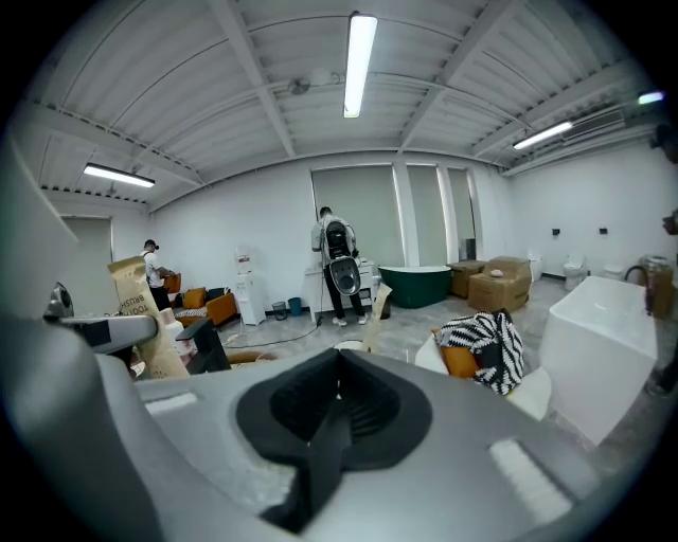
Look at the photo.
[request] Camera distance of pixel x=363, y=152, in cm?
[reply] I'd say 267.1 cm.
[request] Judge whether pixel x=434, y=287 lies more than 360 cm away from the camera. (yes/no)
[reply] No.
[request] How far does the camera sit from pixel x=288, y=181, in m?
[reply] Looks like 2.638 m.
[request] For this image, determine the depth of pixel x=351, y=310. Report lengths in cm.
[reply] It's about 266.4 cm away.
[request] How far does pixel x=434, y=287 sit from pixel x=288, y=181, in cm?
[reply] 311.4 cm
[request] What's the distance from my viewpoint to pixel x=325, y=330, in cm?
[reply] 208.5 cm from the camera.
